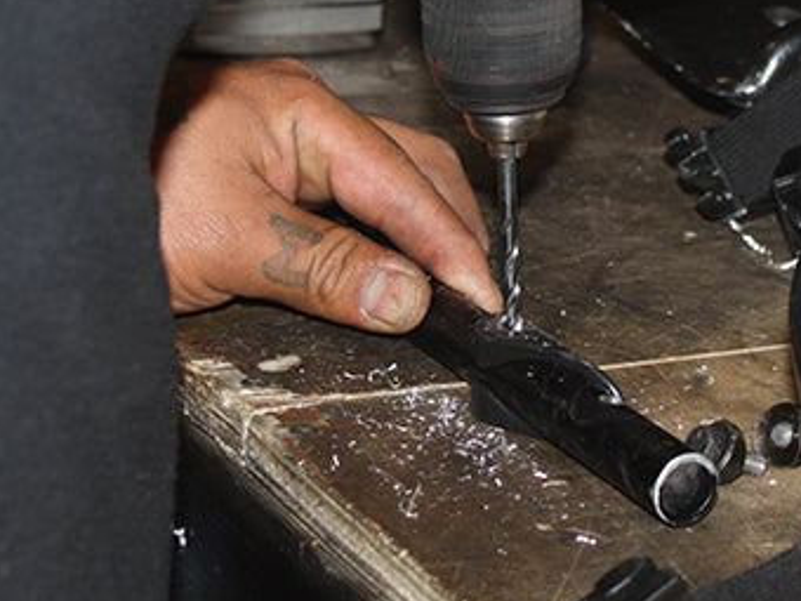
Operator: How far away does the metal workpiece sit from the point where this was shot (inches)? Answer in JSON.
Robot: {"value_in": 24.7}
Operator: How far away does the drill bit sit from the point where this was shot (inches)? Answer in JSON.
Robot: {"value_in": 27.9}
Operator: How far away does the spot at pixel (22, 173) sit from the point where this was shot (inches)? Answer in JSON.
Robot: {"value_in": 18.8}
Operator: How far away does the spot at pixel (67, 3) sit from the point where this was shot (inches)? Answer in JSON.
Robot: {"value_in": 18.9}
